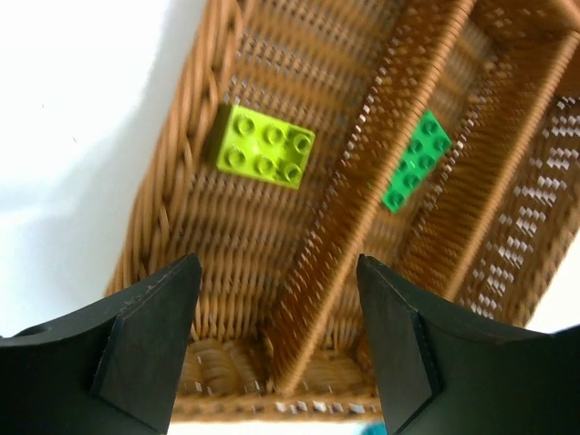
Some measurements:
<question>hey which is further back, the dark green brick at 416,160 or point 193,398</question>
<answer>the dark green brick at 416,160</answer>
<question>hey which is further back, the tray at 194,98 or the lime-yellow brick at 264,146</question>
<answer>the lime-yellow brick</answer>
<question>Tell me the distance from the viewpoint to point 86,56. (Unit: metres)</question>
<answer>approx. 0.160 metres</answer>
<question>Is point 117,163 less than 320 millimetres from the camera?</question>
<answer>yes</answer>
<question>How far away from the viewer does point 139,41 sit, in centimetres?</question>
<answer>approx. 16.6 centimetres</answer>
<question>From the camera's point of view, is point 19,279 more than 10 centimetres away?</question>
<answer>yes</answer>
